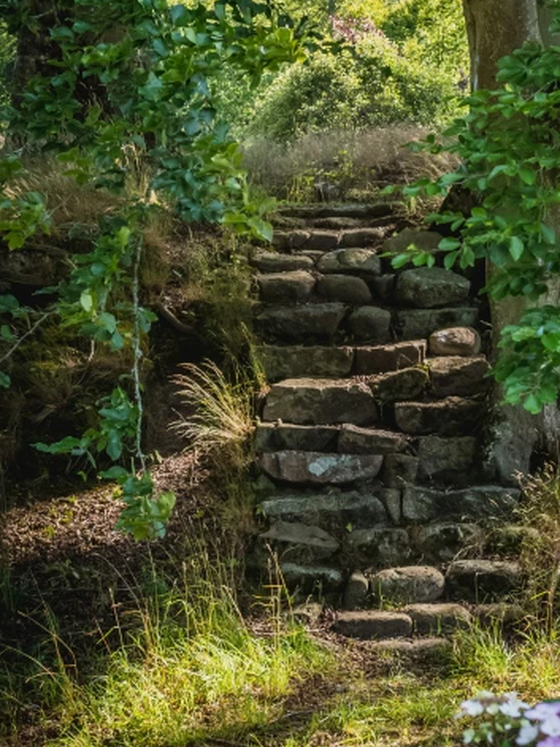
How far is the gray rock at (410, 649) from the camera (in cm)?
504.7
